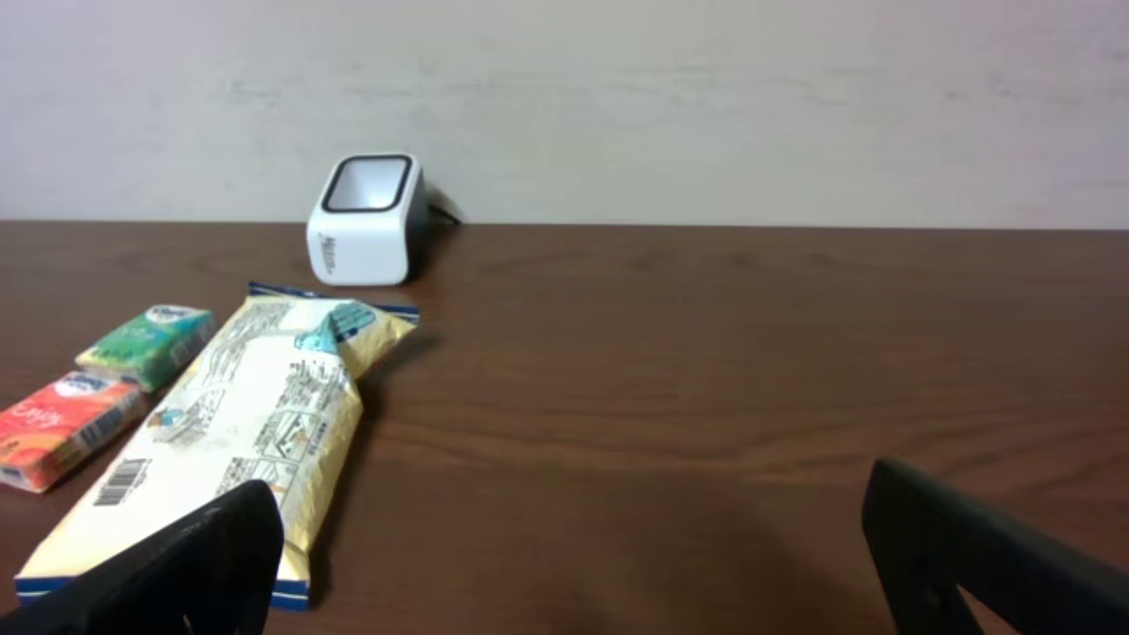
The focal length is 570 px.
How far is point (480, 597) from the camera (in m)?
0.26
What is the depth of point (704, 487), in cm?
30.4
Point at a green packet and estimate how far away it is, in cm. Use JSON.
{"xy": [150, 346], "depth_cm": 38.8}
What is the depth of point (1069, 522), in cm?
27.8
